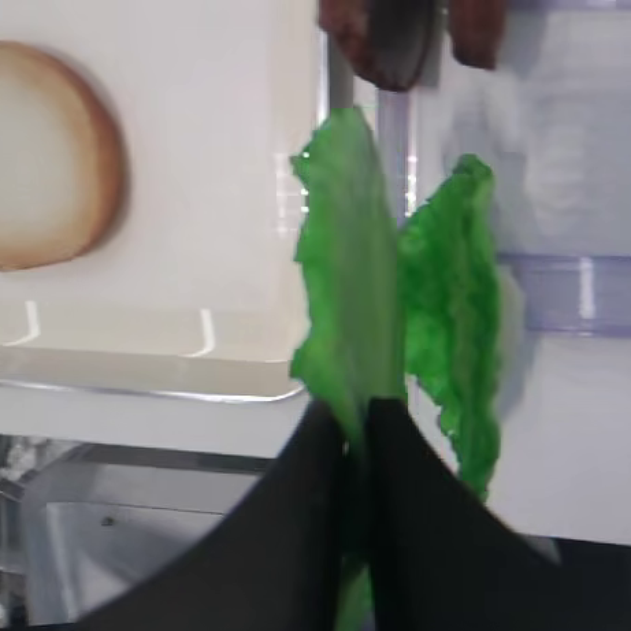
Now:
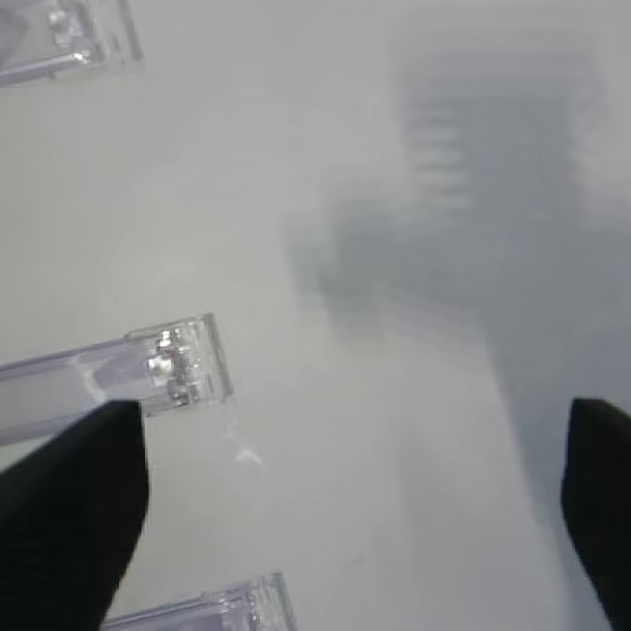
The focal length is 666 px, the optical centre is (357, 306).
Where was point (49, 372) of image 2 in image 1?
out of view
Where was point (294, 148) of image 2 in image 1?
out of view
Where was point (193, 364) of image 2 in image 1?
out of view
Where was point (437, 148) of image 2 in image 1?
out of view
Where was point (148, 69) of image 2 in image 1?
out of view
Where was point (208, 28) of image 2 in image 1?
out of view
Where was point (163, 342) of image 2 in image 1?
out of view
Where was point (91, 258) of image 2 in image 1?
out of view
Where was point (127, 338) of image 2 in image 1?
out of view
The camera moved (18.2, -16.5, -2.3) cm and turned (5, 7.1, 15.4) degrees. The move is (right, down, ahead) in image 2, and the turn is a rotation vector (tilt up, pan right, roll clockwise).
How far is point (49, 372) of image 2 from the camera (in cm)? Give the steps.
In image 1: out of view, so can't triangulate
Depth ≈ 29.2 cm
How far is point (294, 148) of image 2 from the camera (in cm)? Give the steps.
In image 1: out of view, so can't triangulate
Depth ≈ 28.0 cm
